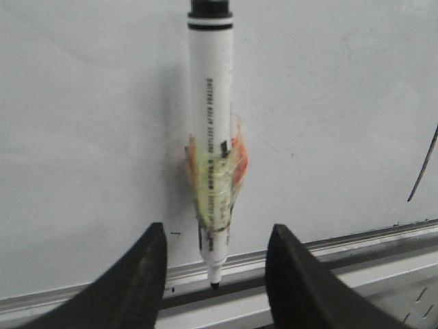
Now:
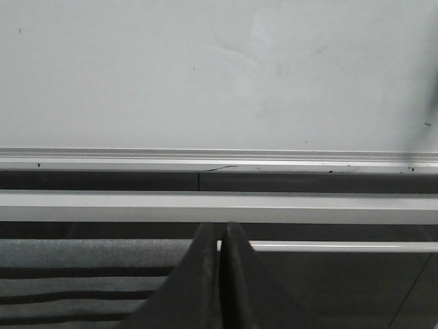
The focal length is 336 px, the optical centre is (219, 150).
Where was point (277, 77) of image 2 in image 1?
out of view
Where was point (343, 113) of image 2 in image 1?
[42, 240]
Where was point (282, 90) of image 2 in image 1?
out of view
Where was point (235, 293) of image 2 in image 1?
on the gripper
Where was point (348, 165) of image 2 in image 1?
hidden
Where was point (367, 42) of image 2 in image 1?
[37, 142]
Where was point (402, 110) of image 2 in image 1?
[135, 224]
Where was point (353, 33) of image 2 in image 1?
[4, 129]
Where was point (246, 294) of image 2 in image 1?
on the gripper
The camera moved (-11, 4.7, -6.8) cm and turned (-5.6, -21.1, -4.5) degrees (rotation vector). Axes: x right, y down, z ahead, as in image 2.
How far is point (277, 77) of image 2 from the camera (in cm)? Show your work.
Same point in image 1: out of view, so can't triangulate
Depth: about 22.8 cm
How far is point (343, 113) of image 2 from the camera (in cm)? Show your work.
Same point in image 1: (42, 240)
Lens distortion: small
Without the rotation = (42, 240) rotated by (5.6, 21.1, 4.5) degrees = (177, 190)
Disparity in x = 177 - 343 = -166 px
Pixels from centre = 177 - 219 = -42 px
Depth = (focal length * move right - pixels from centre * move ahead) / disparity = (336 * (-11) - (-42) * (-6.8)) / (-166) = (-3696 - 285.6) / (-166) = -3981.6 / (-166) = 24.0 cm
